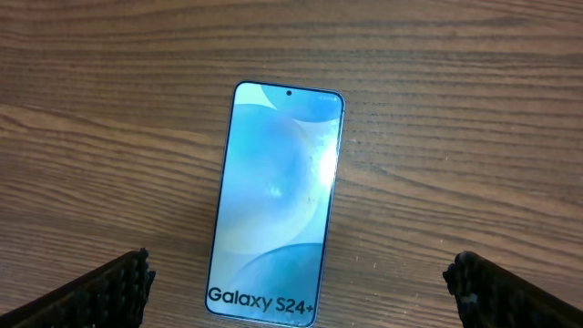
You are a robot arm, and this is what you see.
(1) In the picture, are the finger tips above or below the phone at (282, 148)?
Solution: below
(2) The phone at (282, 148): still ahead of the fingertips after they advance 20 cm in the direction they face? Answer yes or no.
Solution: no
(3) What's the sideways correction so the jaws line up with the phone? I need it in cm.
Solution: left 0.6
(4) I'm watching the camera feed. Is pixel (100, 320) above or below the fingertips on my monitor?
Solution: below
